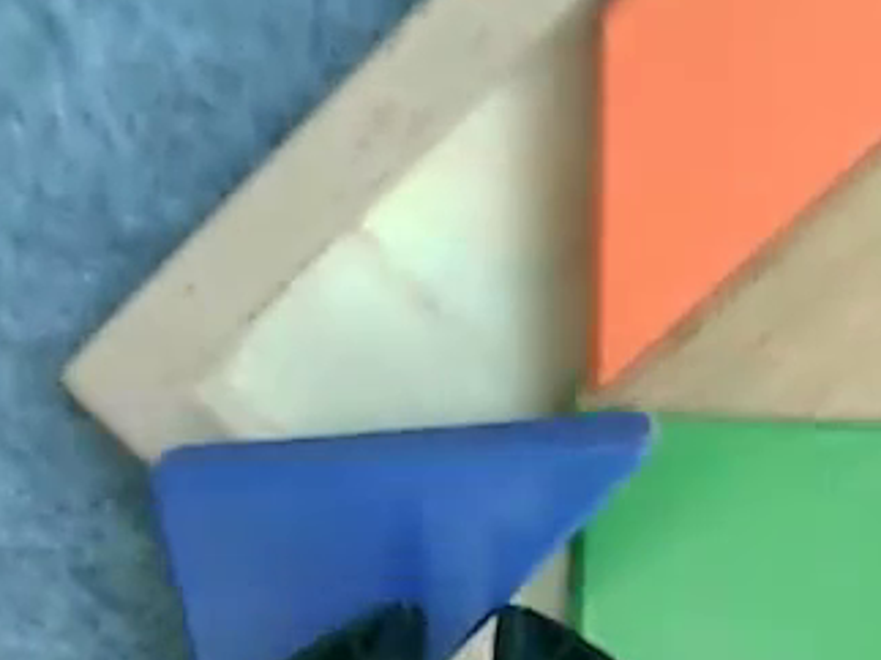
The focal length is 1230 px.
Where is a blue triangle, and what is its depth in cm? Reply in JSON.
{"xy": [293, 535], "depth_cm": 12.1}
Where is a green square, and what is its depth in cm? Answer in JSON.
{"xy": [748, 576], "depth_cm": 12.3}
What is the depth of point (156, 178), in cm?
11.9
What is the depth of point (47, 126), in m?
0.117
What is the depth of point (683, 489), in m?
0.119
